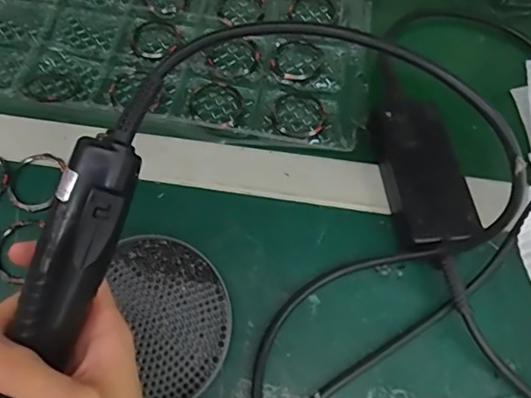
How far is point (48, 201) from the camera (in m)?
0.402
